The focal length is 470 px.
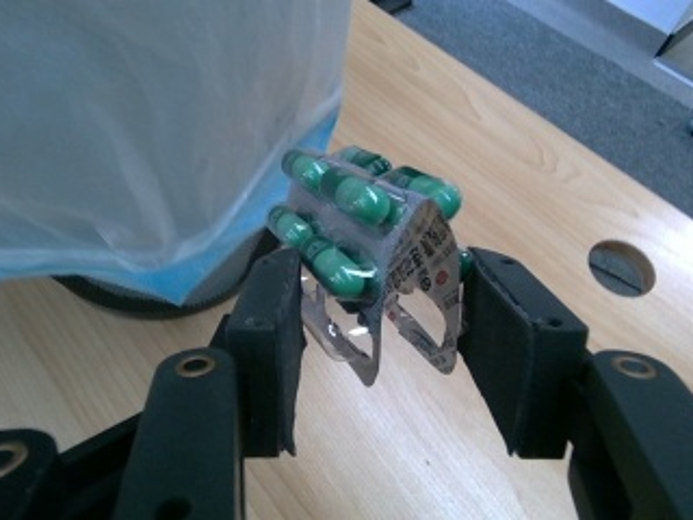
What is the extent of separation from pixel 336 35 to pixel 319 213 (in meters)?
0.14

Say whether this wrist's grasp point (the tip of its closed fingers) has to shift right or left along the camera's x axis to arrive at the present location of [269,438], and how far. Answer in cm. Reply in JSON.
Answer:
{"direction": "left", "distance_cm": 2.0}

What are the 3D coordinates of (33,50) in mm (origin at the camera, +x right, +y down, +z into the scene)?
(-81, -54, 120)

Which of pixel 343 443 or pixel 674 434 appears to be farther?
pixel 343 443

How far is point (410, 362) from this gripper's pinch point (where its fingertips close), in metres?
0.21

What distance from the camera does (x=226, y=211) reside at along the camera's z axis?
0.22 metres

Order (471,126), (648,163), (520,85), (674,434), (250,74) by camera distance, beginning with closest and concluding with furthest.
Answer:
(674,434) < (250,74) < (471,126) < (648,163) < (520,85)

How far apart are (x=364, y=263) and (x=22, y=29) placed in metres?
0.10

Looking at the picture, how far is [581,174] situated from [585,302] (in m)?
0.12

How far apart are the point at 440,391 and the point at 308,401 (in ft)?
0.28

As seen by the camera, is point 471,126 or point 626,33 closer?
point 471,126

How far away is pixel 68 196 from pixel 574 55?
1.63m

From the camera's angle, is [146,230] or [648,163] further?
[648,163]

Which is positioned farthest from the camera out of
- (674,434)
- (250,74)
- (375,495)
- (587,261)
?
(587,261)

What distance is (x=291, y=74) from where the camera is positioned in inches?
7.96

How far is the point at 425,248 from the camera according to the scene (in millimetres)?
94

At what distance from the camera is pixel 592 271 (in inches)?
14.12

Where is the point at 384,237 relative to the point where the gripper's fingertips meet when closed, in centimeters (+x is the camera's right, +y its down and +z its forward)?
(0.0, -1.1, -1.6)

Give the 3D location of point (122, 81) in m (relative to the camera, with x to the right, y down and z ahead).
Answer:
(-0.066, -0.052, 0.136)

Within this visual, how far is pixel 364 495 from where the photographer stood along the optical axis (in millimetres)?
274

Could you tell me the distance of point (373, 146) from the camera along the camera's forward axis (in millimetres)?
414

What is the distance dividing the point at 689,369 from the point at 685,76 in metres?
1.47

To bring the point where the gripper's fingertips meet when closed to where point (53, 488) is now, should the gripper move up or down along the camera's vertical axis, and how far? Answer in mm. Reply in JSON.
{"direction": "down", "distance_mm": 20}

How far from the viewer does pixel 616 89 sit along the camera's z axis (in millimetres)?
1367

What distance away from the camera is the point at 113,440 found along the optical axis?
0.208ft

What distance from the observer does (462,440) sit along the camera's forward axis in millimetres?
291

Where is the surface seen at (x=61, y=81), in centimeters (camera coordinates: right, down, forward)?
(-7.9, -5.0, 12.8)
